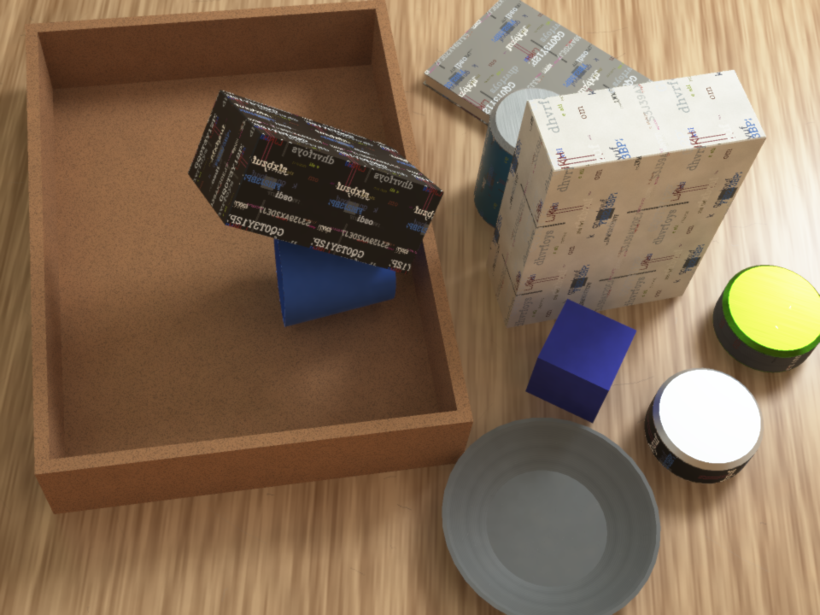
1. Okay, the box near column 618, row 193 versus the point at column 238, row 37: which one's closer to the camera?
The box near column 618, row 193
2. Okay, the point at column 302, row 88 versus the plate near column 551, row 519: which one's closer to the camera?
The plate near column 551, row 519
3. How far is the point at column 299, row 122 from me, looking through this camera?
89.9 cm
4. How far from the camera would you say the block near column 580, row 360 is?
92.1 cm
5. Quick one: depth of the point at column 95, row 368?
94.7 cm
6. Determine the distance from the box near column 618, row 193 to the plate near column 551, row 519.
24.6 cm
